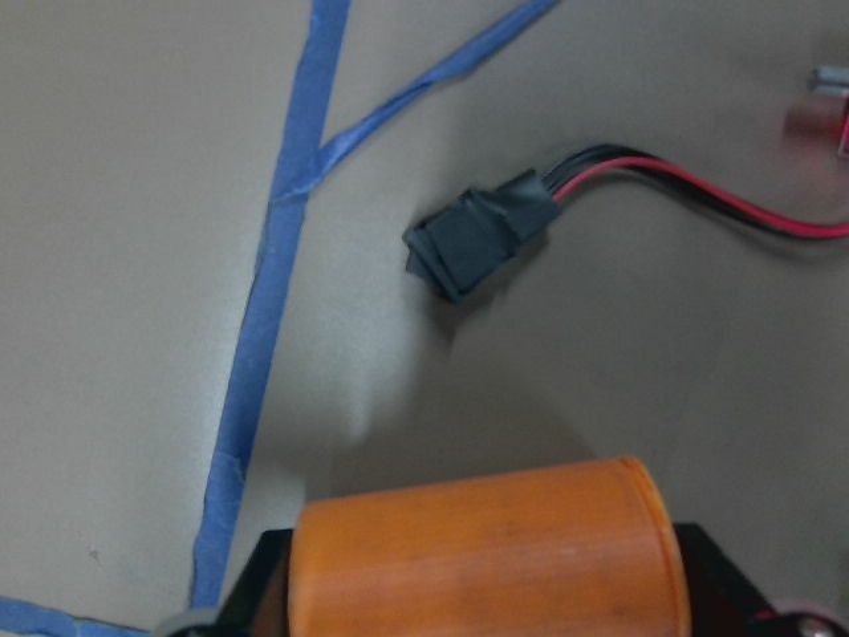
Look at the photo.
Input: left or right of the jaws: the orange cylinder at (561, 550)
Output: My answer: right.
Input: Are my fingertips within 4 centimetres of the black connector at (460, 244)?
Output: no
